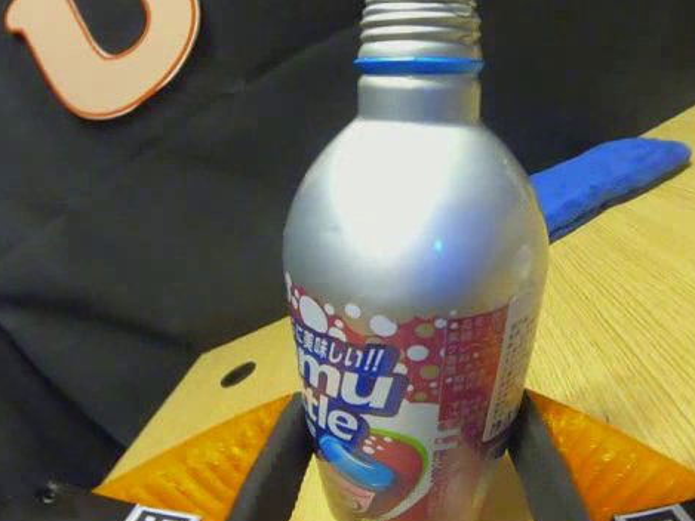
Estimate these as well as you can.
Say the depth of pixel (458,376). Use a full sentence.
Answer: Pixel (458,376) appears at a camera distance of 100 mm.
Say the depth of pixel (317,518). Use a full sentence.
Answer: Pixel (317,518) appears at a camera distance of 258 mm.
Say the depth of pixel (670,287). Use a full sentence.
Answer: Pixel (670,287) appears at a camera distance of 262 mm.
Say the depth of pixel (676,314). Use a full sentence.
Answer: Pixel (676,314) appears at a camera distance of 239 mm.
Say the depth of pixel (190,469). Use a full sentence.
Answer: Pixel (190,469) appears at a camera distance of 105 mm.
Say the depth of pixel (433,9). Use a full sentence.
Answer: Pixel (433,9) appears at a camera distance of 85 mm.
